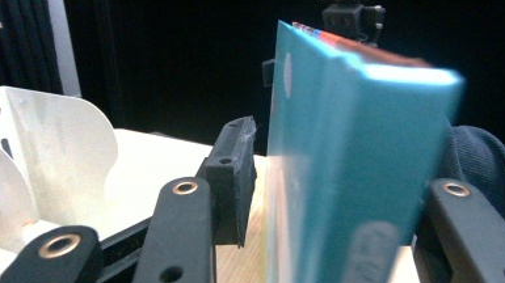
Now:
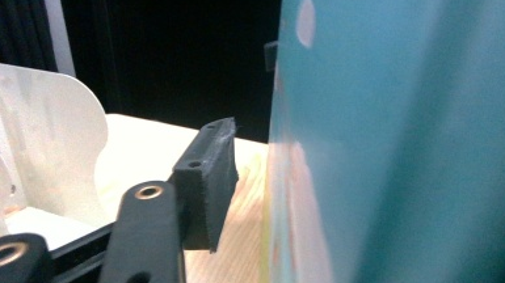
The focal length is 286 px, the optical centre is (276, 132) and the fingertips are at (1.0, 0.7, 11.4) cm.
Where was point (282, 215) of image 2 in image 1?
[276, 225]
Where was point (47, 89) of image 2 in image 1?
[61, 111]
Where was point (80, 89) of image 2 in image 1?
[91, 110]
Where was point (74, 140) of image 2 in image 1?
[84, 157]
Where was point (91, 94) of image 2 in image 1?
[101, 115]
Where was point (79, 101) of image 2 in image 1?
[90, 121]
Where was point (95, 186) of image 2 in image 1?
[104, 200]
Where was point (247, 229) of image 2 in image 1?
[247, 241]
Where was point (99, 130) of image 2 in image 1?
[109, 147]
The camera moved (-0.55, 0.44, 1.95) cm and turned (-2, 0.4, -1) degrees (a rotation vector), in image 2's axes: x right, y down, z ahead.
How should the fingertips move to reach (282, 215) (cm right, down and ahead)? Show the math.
Same point in image 1: (276, 225)
Lens distortion: small
Corrected for the turn = (276, 225) rotated by (2, -0.4, 1) degrees = (272, 214)
Shift in x = 272 - 282 = -10 px
Pixels from centre = 272 - 276 = -4 px
Depth = (focal length * move right - pixels from centre * move ahead) / shift = (286 * (-0.55) - (-4) * 1.95) / (-10) = (-157.3 - (-7.8)) / (-10) = -149.5 / (-10) = 14.9 cm
Right of the camera = (x - centre x) * depth / focal length = (282 - 276) * 14.9 / 286 = 0.3 cm
Down from the camera = (y - centre y) * depth / focal length = (215 - 132) * 14.9 / 286 = 4.3 cm
From the fingertips = (right, down, depth) - fingertips = (0.3, 4.3, 14.9) - (1.0, 0.7, 11.4) = (-0.7, 3.6, 3.5) cm
Between the fingers? no
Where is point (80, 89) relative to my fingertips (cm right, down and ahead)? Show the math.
Same point in image 1: (91, 110)
Lens distortion: small
Corrected for the turn = (91, 110) rotated by (2, -0.4, 1) degrees = (88, 97)
Shift in x = 88 - 80 = 8 px, too small to triangulate
Depth by eye ~ 24.8 cm
Right of the camera ~ -17.2 cm
Down from the camera ~ -3.8 cm
From the fingertips = (right, down, depth) - fingertips = (-17.2, -3.8, 24.8) - (1.0, 0.7, 11.4) = (-18.2, -4.5, 13.4) cm
Between the fingers? no
